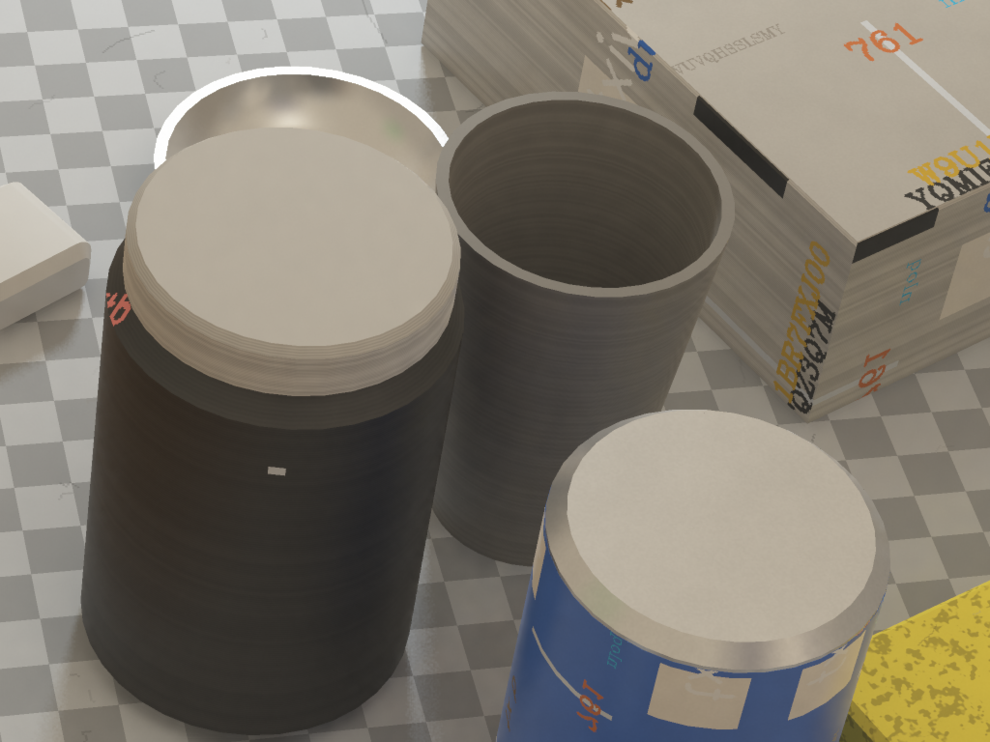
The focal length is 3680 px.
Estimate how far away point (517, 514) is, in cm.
89.2
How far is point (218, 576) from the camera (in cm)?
81.3
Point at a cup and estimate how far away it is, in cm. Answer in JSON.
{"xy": [552, 338], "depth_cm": 84.0}
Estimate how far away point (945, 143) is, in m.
0.94
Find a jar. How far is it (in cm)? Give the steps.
Position in the image: (269, 428)
Edge pixels: (96, 416), (442, 445)
Size in pixels = √((442 - 96)² + (445 - 416)²) = 347 px
Physical size ≈ 7.7 cm
Distance from the camera = focal length × physical size / size in pixels = 3680 × 7.7 / 347 = 81.7 cm
